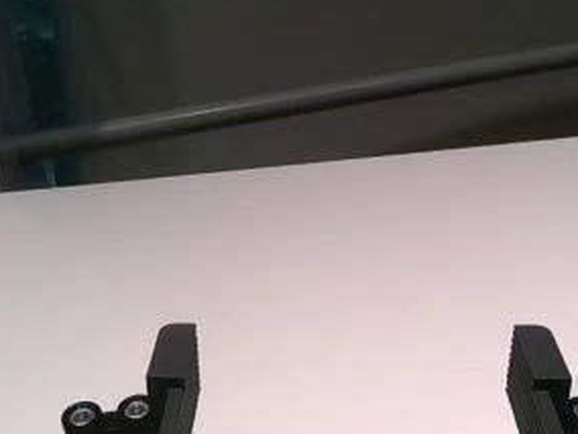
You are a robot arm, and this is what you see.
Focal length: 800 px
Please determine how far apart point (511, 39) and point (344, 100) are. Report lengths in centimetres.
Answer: Measured in 3D, the distance from point (511, 39) to point (344, 100) is 32.4 cm.
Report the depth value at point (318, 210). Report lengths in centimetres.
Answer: Looking through the camera, point (318, 210) is about 44.3 cm away.
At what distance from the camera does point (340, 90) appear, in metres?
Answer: Point (340, 90) is at a depth of 0.771 m.
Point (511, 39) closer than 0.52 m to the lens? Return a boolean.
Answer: false
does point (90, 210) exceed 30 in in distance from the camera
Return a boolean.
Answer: false
